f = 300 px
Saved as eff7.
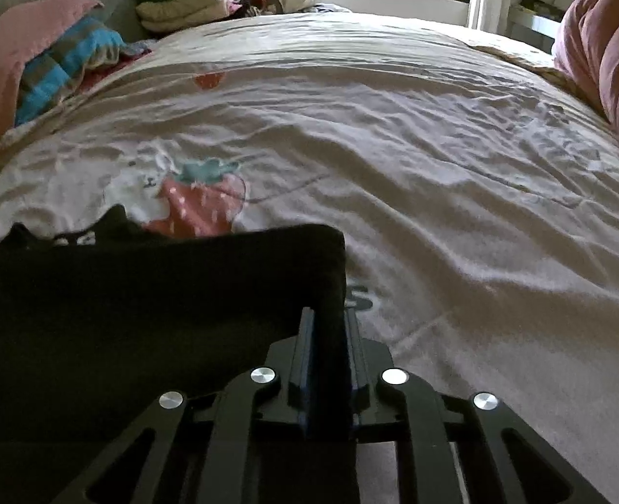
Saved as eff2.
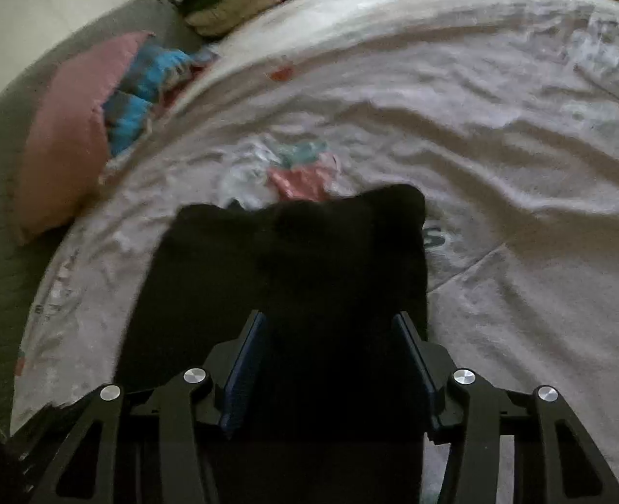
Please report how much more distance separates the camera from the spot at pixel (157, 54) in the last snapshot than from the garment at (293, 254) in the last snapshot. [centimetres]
~49.3 centimetres.
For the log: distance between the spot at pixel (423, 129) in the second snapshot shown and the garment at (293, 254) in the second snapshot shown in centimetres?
~14.0 centimetres.
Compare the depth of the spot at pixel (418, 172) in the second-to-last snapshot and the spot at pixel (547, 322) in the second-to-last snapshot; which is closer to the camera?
The spot at pixel (547, 322) in the second-to-last snapshot.
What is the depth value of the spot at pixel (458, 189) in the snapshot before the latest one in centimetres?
~17.9 centimetres.
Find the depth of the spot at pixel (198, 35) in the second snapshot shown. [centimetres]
~128.8 centimetres.
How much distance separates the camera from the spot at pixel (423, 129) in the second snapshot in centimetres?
~20.7 centimetres.
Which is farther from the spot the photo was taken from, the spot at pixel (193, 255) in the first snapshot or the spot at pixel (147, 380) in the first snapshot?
The spot at pixel (193, 255) in the first snapshot.
